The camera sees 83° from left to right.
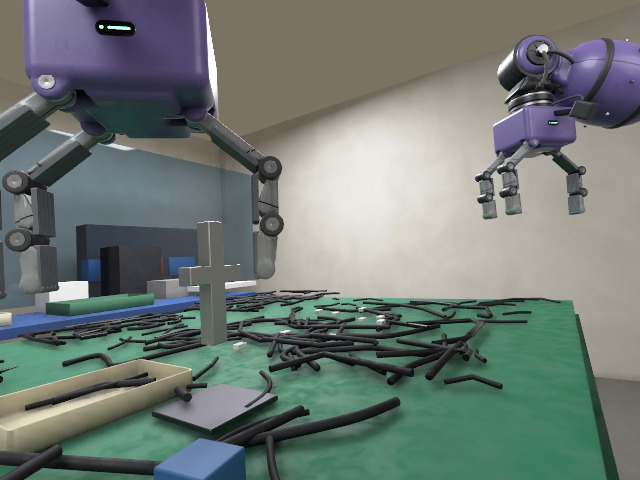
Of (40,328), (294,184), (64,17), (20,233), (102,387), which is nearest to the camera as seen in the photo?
(64,17)

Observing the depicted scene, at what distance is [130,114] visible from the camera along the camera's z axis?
0.697ft

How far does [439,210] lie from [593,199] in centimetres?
110.2

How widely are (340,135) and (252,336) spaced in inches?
127.20

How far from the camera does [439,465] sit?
343mm

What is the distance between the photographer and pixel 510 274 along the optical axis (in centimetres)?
291.3

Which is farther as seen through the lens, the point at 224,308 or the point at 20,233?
the point at 224,308

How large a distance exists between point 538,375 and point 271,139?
13.635 feet

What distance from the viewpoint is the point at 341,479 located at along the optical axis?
1.081 ft

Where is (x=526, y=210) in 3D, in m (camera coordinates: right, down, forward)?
(1.634, -0.233, 2.857)

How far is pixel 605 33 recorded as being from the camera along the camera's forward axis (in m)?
2.598

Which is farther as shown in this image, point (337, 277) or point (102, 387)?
point (337, 277)

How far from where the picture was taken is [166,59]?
0.190 metres

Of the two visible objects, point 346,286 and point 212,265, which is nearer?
point 212,265

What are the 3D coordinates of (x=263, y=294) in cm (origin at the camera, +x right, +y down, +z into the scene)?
(-32.4, 31.3, 207.3)

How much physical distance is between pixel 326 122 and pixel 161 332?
10.631ft

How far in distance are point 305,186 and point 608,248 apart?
9.040ft

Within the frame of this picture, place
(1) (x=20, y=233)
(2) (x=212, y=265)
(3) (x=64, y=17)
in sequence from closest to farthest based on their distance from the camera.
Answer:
(3) (x=64, y=17), (1) (x=20, y=233), (2) (x=212, y=265)

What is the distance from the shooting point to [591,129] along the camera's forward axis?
263.5 centimetres

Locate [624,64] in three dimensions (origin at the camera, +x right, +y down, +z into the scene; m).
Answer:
(0.442, -0.255, 0.524)

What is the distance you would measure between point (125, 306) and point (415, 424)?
7.310 ft

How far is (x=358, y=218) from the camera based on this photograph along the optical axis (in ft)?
12.098

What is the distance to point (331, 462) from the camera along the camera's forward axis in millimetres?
358
